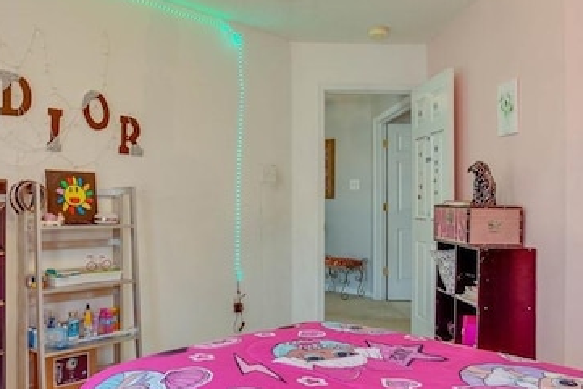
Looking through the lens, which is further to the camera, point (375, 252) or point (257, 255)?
point (375, 252)

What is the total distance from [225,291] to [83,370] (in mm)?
1188

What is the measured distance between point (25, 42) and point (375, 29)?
2.41 m

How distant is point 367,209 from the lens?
6.09 metres

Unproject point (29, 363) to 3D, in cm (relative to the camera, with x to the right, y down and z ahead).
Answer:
(-130, 84, 258)

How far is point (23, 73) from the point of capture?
2672 mm

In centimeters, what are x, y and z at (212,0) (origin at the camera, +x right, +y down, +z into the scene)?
(-50, -121, 337)

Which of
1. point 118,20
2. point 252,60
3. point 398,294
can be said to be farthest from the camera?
point 398,294

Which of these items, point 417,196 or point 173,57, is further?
point 417,196

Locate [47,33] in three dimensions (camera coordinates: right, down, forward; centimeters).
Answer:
(-130, -86, 277)

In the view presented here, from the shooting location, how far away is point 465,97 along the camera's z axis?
3.75 m

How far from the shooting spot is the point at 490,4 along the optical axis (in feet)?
11.2

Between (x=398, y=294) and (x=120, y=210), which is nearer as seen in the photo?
(x=120, y=210)

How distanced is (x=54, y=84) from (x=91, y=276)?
3.44ft

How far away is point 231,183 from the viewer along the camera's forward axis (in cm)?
381

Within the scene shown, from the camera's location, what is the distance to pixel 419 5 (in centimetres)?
361

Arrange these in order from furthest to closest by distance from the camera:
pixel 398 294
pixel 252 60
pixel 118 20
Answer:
pixel 398 294
pixel 252 60
pixel 118 20

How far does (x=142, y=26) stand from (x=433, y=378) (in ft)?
8.65

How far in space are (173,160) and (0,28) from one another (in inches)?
49.4

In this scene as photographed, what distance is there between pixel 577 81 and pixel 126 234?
2454mm

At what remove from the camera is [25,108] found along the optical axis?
2660 mm

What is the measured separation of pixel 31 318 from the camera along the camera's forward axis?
2.65 meters

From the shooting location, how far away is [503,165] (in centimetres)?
328
